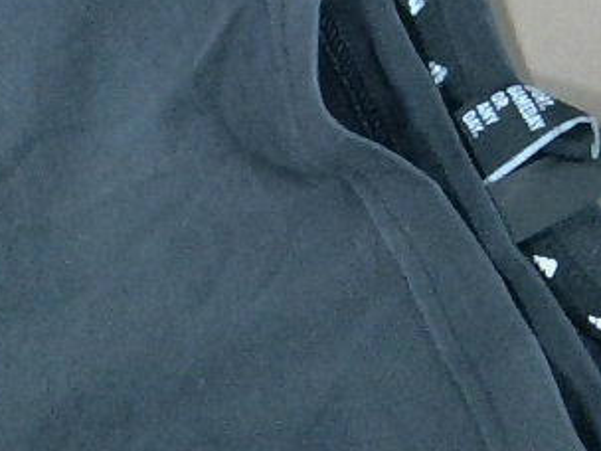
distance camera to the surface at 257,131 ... 0.243 metres.
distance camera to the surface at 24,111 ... 0.263 metres.
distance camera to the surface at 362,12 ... 0.238 metres.
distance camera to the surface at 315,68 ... 0.220 metres.
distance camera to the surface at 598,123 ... 0.216 metres.
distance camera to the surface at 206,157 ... 0.247 metres.
